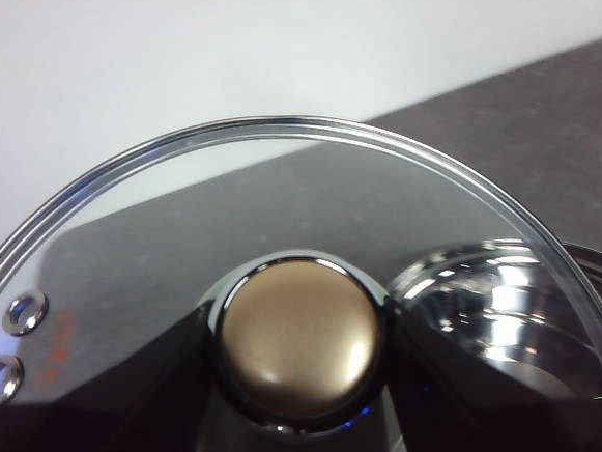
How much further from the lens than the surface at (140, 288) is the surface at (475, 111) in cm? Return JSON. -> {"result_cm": 13.2}
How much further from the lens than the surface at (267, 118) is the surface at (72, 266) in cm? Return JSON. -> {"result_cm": 58.0}
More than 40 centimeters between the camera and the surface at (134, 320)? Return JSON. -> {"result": true}
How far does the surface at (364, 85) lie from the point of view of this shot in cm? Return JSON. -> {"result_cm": 79.9}
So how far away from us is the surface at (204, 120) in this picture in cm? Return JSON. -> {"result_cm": 77.5}
